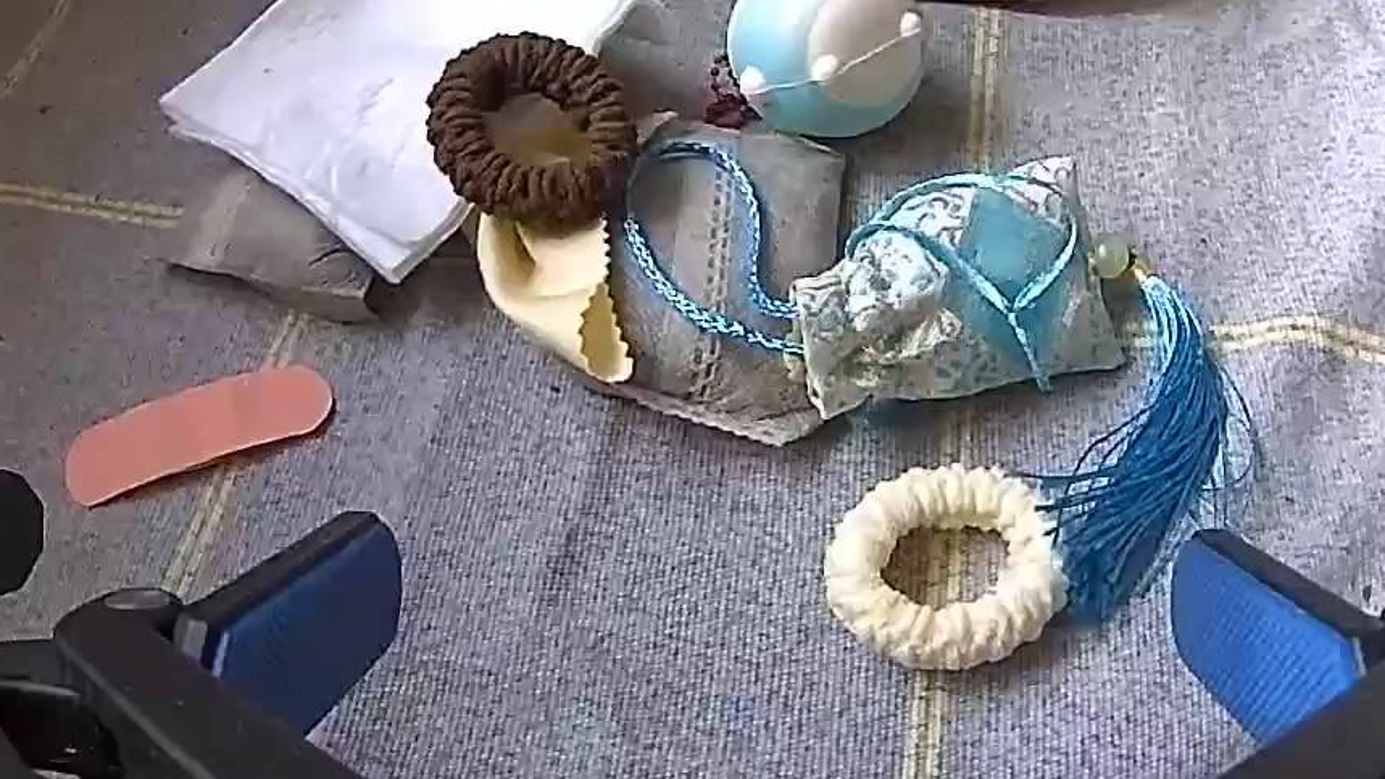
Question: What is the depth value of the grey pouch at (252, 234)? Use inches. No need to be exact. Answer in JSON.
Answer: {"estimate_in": 10}

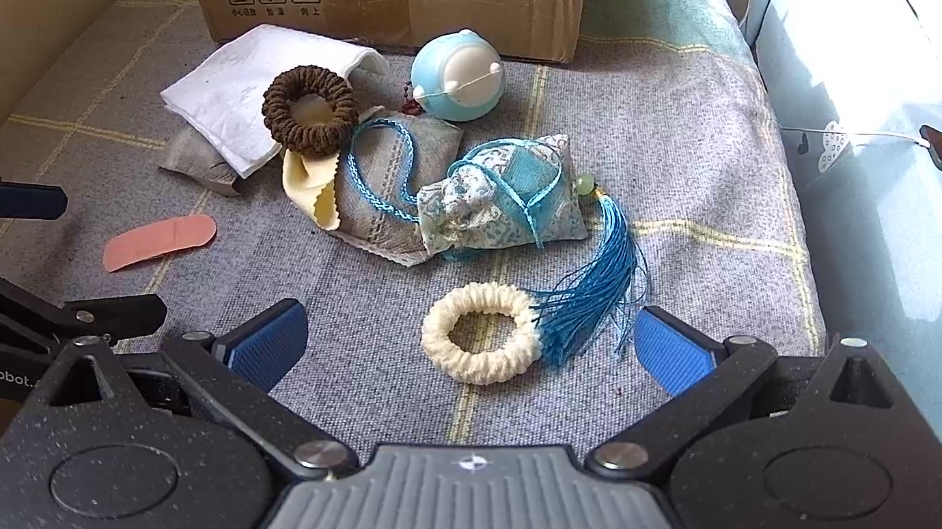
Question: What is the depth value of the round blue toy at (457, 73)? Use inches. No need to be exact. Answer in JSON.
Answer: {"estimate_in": 9}

